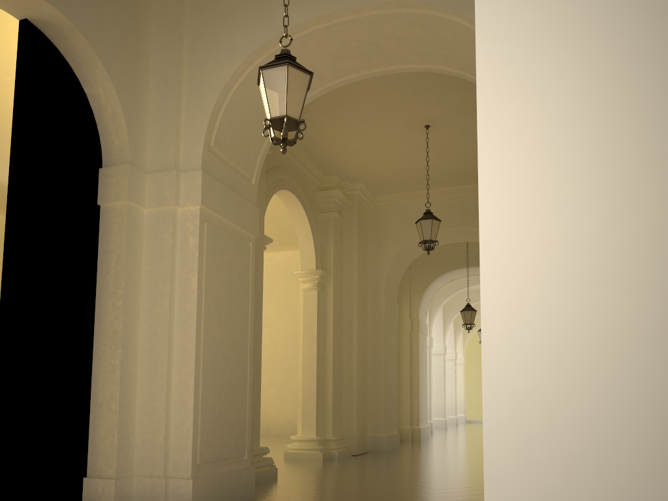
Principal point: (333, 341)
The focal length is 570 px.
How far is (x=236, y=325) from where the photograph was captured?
294 inches

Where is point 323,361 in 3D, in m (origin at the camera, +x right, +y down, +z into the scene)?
(-0.23, 0.46, 13.21)

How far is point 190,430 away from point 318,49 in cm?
483

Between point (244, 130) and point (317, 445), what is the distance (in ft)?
23.8

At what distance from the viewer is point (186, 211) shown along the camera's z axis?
22.2 feet

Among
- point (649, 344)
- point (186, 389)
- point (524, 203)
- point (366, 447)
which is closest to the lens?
point (649, 344)

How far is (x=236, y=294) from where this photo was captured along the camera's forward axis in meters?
7.48

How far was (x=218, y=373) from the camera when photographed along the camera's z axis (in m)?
7.02

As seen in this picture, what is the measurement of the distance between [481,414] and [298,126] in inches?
1453

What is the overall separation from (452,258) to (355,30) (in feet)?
41.4

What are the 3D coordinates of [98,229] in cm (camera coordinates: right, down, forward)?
(-275, -130, 667)

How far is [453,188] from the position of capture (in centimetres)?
1418

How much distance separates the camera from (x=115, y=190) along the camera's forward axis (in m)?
6.59

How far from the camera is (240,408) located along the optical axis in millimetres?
7498

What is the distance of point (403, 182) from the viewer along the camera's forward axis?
13.9 metres

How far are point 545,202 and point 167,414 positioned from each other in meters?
6.02

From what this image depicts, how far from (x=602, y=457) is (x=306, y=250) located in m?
12.3

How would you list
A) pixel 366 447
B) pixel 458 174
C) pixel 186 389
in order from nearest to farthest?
pixel 186 389 < pixel 458 174 < pixel 366 447

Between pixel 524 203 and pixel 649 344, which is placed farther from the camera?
pixel 524 203

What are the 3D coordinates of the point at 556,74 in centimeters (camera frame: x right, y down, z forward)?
(42, -51, 108)

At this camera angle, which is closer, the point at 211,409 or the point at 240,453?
the point at 211,409

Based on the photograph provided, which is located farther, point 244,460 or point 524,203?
point 244,460

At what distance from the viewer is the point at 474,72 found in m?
6.91
